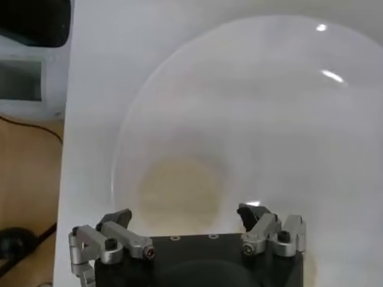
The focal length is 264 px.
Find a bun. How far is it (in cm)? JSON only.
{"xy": [179, 187], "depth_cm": 26.6}
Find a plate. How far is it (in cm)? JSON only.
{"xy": [330, 103], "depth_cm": 25.9}
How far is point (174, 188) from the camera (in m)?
0.266
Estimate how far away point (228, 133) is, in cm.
26.5
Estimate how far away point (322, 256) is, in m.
0.263
